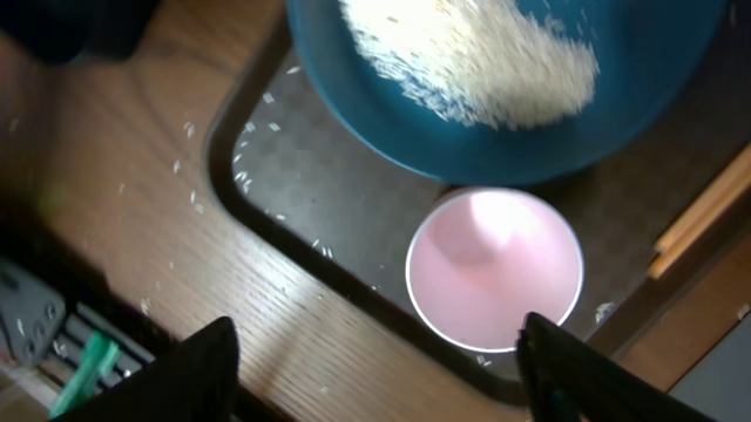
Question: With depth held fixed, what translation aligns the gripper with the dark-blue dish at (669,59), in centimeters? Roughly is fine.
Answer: 14 cm right, 6 cm up

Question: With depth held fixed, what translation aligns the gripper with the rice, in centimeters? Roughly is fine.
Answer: 6 cm right, 6 cm up

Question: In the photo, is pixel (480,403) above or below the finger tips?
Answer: Below

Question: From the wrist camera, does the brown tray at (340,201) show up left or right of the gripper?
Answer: Left

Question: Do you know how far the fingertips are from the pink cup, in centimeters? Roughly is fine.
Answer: 17 cm

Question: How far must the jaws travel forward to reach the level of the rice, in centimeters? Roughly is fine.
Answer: 17 cm

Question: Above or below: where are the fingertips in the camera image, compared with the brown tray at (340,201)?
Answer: Below

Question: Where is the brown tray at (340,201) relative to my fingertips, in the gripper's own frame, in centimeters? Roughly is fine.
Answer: 2 cm left, 3 cm down, 16 cm forward

